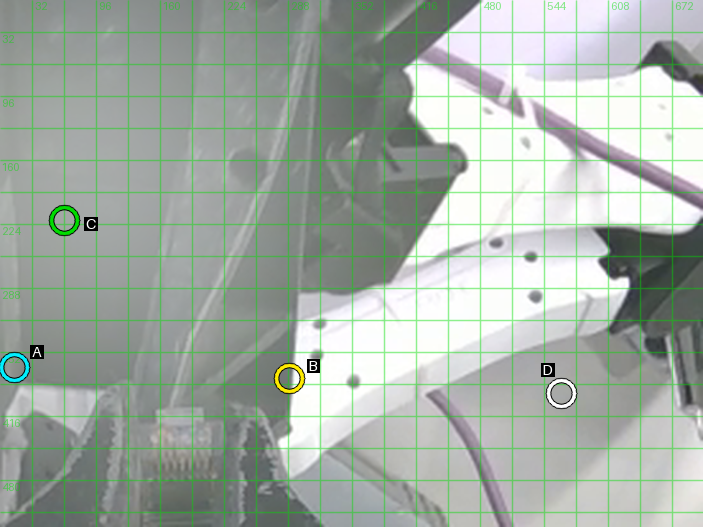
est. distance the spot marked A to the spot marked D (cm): 95.3
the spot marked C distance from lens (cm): 20.6
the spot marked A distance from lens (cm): 20.6
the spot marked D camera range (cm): 110.5
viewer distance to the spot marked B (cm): 20.8
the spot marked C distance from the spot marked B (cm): 5.8
